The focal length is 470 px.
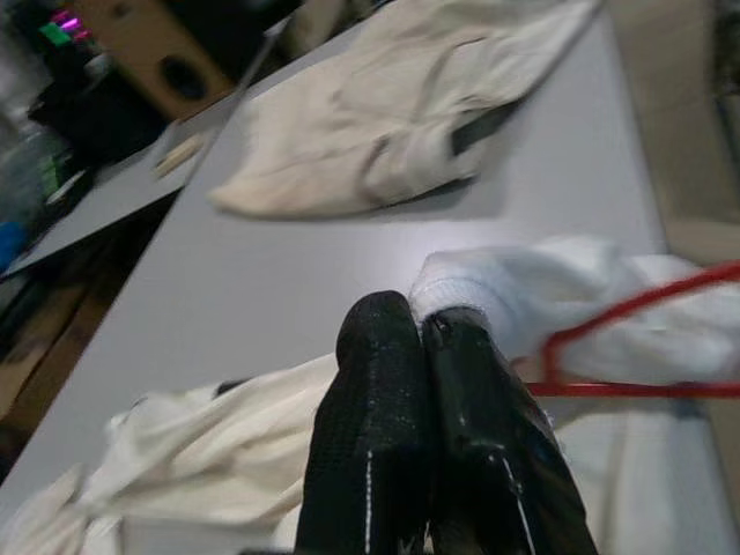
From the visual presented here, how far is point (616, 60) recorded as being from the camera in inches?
16.02

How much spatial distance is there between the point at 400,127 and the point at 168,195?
54.2cm

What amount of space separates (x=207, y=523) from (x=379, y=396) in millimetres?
348

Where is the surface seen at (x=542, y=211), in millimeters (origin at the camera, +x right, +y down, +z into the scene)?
(128, -52, 351)

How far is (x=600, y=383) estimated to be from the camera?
0.774 feet

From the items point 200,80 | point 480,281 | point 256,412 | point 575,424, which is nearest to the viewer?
point 480,281

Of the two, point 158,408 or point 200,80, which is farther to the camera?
point 200,80

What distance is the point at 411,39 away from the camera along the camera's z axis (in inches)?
23.52

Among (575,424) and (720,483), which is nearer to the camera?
(720,483)

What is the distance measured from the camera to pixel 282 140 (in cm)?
63.9

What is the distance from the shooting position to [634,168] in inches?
12.96

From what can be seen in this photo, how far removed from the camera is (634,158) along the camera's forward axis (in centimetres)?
33.4

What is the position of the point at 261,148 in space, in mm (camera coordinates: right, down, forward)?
(-164, -191, 677)

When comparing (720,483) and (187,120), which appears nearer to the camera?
(720,483)

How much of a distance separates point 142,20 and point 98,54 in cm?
24.6

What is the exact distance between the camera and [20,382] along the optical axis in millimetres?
1097

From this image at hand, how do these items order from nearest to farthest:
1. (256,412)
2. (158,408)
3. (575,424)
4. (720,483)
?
(720,483) < (575,424) < (256,412) < (158,408)

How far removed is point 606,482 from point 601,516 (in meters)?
0.01

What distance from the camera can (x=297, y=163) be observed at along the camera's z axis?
1.915 feet

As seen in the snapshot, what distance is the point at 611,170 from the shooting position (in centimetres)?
33.9

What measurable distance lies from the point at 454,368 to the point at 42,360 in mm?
1339

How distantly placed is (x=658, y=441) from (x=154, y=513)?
36.5 cm

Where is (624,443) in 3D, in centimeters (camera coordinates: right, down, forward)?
(12.4, 8.1, 22.8)
